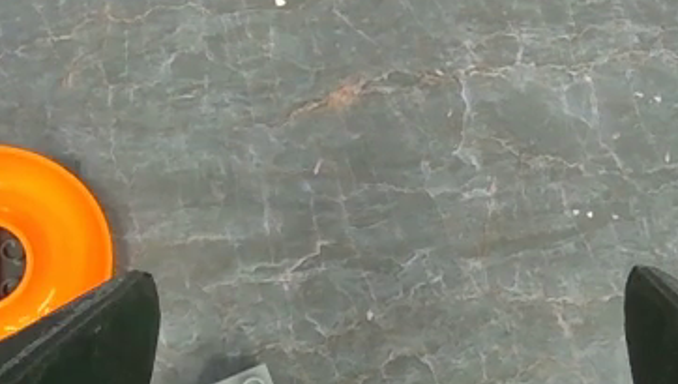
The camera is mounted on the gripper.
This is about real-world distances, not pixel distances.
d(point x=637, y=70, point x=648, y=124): 3.0cm.
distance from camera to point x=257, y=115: 38.0cm.
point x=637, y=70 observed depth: 41.8cm.
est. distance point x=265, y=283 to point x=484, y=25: 17.2cm.
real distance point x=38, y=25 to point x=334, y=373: 20.5cm.
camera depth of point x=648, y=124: 41.1cm.
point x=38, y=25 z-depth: 37.5cm.
